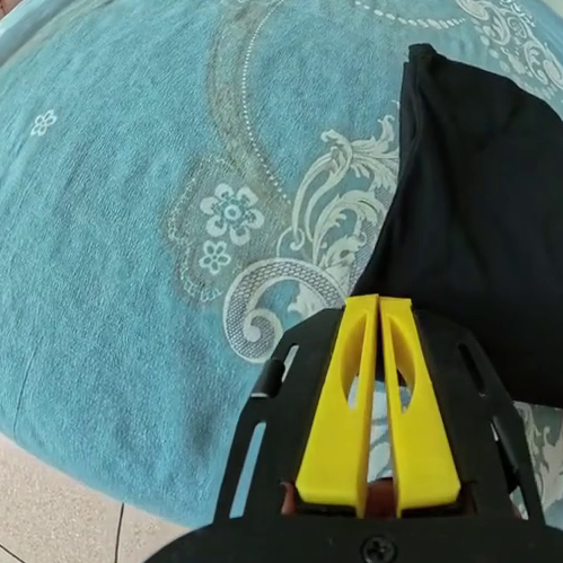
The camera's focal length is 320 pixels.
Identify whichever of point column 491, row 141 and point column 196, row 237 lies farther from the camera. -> point column 491, row 141
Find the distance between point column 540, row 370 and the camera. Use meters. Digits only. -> 0.246
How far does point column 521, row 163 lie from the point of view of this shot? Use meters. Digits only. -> 0.298
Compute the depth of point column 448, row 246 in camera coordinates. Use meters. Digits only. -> 0.256
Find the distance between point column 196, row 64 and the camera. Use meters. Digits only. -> 0.277
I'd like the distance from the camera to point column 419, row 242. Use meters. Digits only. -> 0.255
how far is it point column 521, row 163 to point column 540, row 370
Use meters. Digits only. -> 0.255
